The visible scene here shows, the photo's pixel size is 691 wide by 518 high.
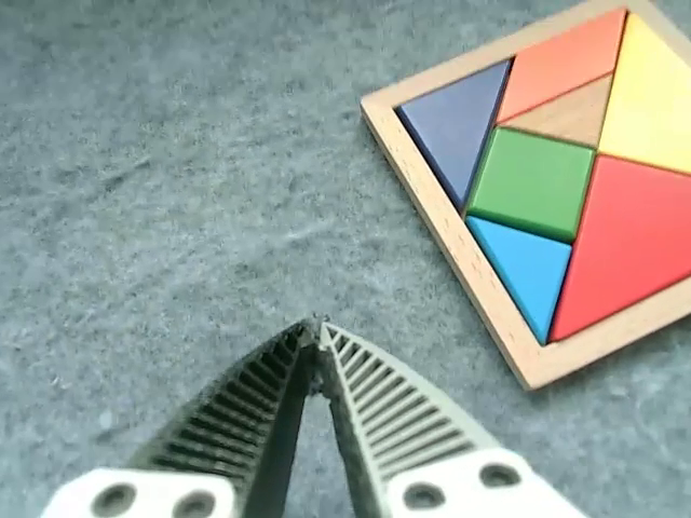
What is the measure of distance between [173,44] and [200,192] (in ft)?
0.257

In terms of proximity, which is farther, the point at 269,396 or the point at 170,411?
the point at 170,411

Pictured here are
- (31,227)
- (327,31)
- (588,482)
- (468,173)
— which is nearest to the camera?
(588,482)

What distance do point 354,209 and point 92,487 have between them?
4.96 inches

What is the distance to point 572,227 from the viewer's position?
6.21 inches

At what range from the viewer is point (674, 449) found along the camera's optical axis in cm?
14.1

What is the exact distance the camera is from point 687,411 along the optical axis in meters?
0.144

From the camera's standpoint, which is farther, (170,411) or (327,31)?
(327,31)

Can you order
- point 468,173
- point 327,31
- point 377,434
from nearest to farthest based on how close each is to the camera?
point 377,434 < point 468,173 < point 327,31

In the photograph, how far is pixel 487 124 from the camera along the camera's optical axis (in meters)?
0.176

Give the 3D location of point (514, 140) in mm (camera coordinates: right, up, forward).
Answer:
(59, 42, 171)

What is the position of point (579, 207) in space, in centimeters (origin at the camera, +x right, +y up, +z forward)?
(7.7, 1.7, 16.0)

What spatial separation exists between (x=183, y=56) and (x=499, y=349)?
17.8 cm

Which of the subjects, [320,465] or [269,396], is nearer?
[269,396]

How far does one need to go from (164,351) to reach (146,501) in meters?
0.103

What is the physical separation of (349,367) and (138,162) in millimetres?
137

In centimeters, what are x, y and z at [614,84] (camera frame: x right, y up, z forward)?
(9.7, 6.3, 17.7)

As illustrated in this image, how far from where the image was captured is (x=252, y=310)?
6.66 inches

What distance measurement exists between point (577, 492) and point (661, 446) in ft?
0.093

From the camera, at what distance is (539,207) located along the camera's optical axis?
16.1 centimetres

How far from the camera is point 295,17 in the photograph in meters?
0.218

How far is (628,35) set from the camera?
0.605ft

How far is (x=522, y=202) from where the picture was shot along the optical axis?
16.2 centimetres
